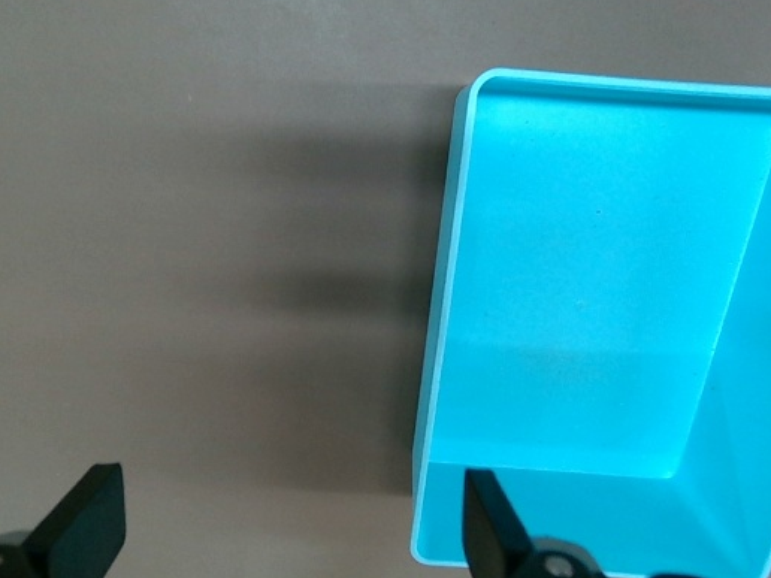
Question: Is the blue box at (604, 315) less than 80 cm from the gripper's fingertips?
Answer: yes

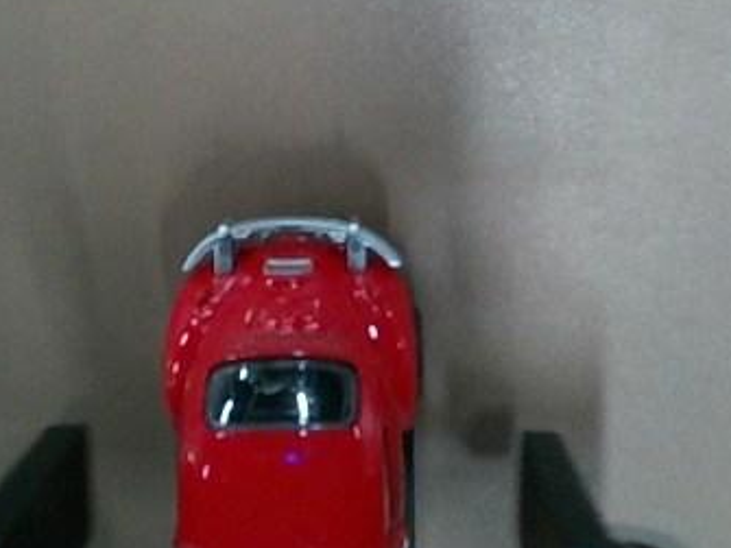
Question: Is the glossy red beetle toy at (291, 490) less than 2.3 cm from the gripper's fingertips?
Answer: no

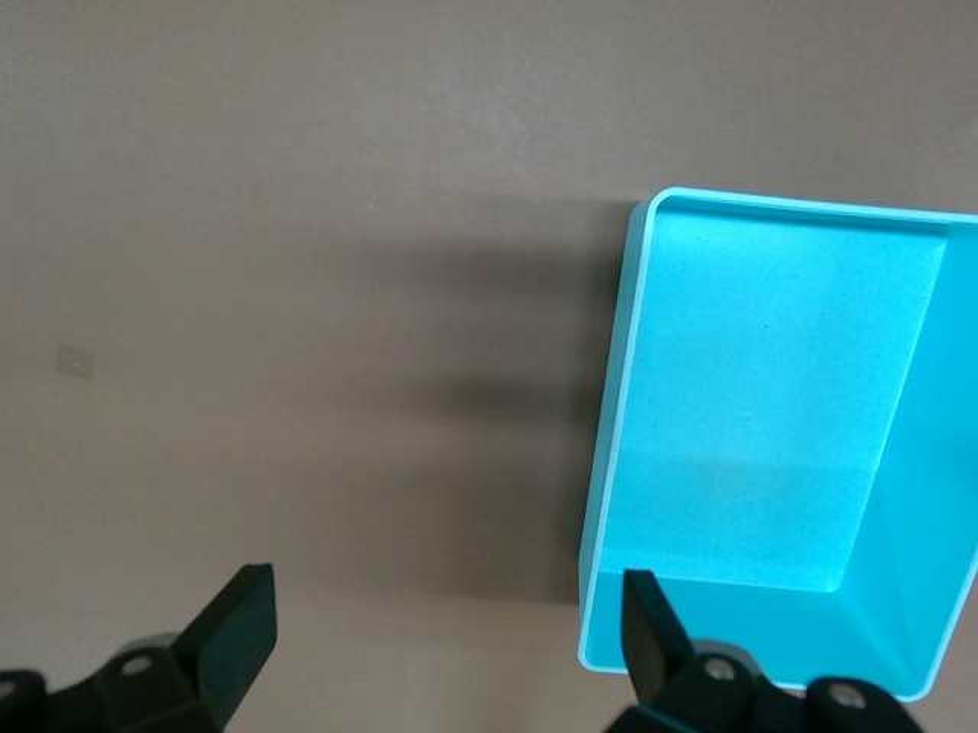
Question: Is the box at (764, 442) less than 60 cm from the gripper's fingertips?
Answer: yes

